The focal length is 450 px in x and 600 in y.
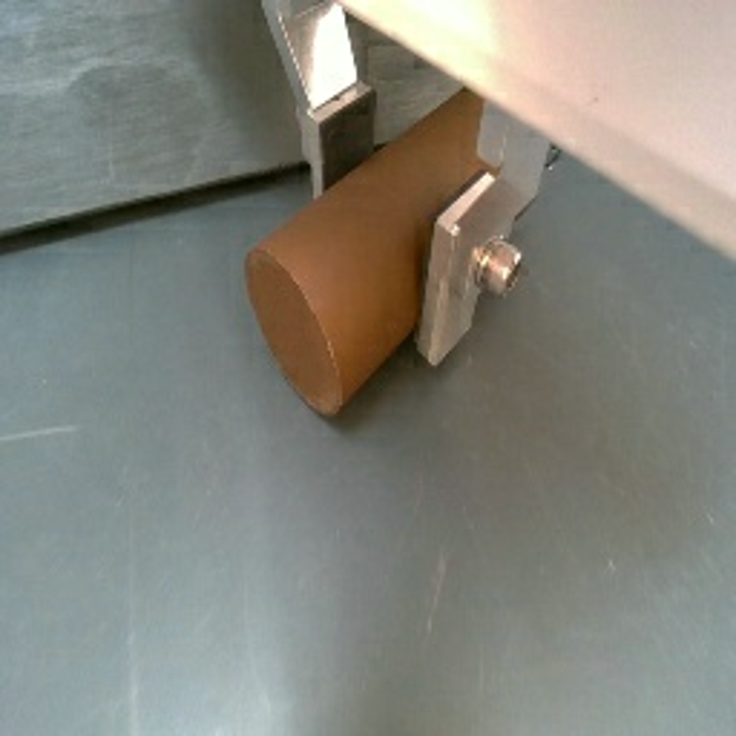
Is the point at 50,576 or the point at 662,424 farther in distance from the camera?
the point at 662,424

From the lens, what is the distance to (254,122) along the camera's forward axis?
179 millimetres

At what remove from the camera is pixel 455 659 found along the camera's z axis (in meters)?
0.11

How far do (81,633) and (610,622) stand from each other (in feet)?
0.42

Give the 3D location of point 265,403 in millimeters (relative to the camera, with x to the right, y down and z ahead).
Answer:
(-29, 8, 139)

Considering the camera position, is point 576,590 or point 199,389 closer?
point 576,590

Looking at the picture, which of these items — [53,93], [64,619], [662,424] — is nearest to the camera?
[64,619]

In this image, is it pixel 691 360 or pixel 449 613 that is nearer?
pixel 449 613

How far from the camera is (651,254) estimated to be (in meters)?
0.17

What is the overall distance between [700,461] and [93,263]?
21.0 centimetres

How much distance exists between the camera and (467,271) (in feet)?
0.38

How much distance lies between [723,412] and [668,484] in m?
0.03

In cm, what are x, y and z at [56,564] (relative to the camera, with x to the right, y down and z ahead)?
(-7.9, 3.8, 11.6)

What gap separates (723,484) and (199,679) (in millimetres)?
145

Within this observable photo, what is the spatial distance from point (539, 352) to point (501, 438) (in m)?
0.03

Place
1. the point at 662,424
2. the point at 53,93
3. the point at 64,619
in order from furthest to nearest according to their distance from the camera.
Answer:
the point at 53,93, the point at 662,424, the point at 64,619

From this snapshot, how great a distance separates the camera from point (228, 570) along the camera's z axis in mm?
115

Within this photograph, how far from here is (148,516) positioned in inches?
4.80

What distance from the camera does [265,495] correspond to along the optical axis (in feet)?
0.41

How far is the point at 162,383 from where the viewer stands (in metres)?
0.14

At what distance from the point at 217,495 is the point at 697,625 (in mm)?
125

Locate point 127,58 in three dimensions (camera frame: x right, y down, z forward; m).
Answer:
(-0.086, -0.088, 0.166)

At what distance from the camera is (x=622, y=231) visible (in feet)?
0.58
